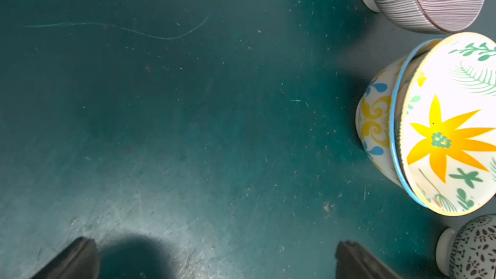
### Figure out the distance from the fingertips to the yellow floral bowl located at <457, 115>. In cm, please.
23.7 cm

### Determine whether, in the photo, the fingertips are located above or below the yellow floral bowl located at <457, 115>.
below

